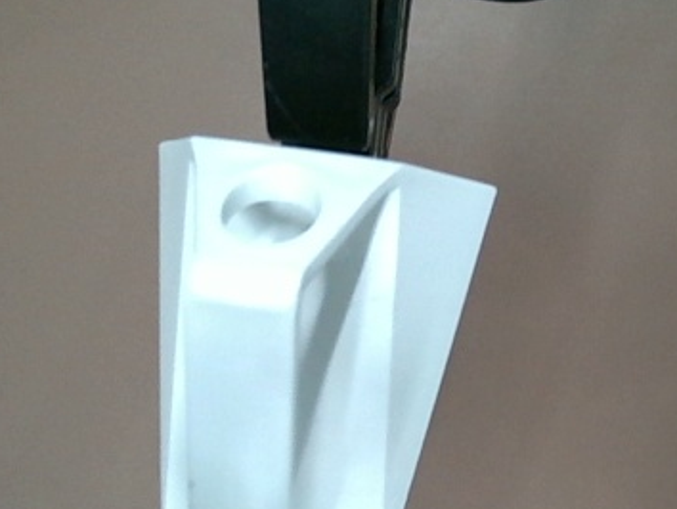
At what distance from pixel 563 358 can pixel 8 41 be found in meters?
0.53

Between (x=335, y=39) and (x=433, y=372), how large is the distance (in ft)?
0.27

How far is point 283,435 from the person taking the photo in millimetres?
141

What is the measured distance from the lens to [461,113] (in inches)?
24.99

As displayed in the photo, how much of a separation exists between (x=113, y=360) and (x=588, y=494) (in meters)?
0.40

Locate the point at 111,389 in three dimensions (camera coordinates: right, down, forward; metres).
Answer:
(-0.177, 0.107, 0.601)

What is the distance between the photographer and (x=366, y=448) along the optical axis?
164mm

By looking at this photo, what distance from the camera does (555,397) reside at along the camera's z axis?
22.99 inches

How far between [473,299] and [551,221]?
0.10 metres

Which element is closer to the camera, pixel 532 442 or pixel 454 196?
pixel 454 196

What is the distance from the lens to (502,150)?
0.63 meters

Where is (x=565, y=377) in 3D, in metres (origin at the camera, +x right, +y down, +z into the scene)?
(0.187, 0.101, 0.587)

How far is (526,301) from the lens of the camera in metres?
0.60

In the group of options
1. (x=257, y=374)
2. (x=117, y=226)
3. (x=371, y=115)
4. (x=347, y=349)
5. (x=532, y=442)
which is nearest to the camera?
(x=257, y=374)

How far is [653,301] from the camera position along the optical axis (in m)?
0.60

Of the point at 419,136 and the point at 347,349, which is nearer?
the point at 347,349

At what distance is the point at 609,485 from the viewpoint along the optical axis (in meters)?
0.57

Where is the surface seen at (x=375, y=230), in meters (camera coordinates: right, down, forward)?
(0.008, -0.005, 0.157)

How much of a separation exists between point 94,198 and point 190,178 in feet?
1.63

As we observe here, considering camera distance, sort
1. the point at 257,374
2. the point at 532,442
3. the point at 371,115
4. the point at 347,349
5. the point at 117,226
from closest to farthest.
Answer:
the point at 257,374 < the point at 347,349 < the point at 371,115 < the point at 532,442 < the point at 117,226

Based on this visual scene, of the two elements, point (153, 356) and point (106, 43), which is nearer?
point (153, 356)

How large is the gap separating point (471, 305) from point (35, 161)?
37.1cm

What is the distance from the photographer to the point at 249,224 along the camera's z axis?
152mm
